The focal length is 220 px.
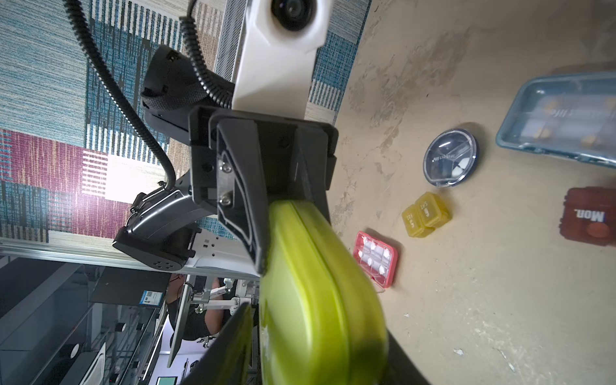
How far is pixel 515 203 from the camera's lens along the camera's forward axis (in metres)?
0.234

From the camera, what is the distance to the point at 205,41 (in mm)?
630

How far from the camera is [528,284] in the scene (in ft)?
0.698

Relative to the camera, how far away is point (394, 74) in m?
0.482

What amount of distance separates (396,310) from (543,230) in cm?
21.8

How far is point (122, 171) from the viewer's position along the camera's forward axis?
67.7cm

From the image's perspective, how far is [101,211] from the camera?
2.293 feet

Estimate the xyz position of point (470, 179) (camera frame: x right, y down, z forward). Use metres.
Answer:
(0.206, -0.016, 0.283)

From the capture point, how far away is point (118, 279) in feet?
2.752

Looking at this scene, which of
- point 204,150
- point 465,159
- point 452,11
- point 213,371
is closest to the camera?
point 213,371

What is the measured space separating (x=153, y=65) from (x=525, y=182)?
0.362 metres

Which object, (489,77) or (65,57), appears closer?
(489,77)

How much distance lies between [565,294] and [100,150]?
0.975 metres

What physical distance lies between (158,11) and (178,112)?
624 millimetres

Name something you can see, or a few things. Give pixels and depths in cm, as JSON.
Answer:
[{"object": "light-blue pillbox", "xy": [563, 116], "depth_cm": 20.2}]

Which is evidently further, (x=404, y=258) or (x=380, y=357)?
(x=404, y=258)

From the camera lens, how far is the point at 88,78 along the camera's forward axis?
1.925ft

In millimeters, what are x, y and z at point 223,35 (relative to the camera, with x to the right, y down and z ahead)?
(-243, -419, 624)
